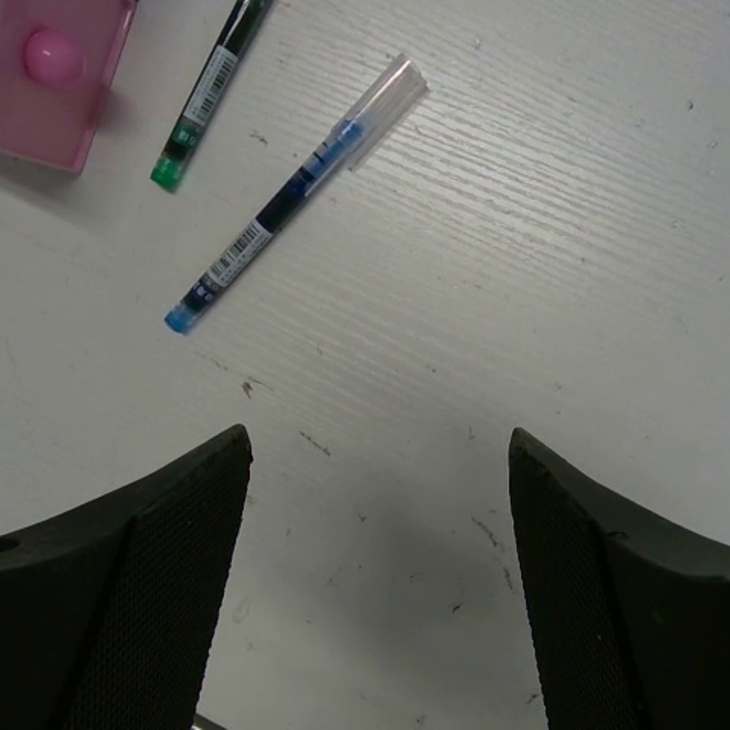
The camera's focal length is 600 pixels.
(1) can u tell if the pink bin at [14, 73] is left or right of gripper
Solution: I'm going with left.
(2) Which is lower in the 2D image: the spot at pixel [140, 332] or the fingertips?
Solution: The fingertips are lower in the 2D image.
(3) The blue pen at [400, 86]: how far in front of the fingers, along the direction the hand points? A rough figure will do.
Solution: Close to 15 cm.
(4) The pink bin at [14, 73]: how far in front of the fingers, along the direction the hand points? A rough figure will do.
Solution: Roughly 12 cm.
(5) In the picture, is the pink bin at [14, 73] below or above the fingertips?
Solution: The pink bin at [14, 73] appears above the fingertips in the picture.
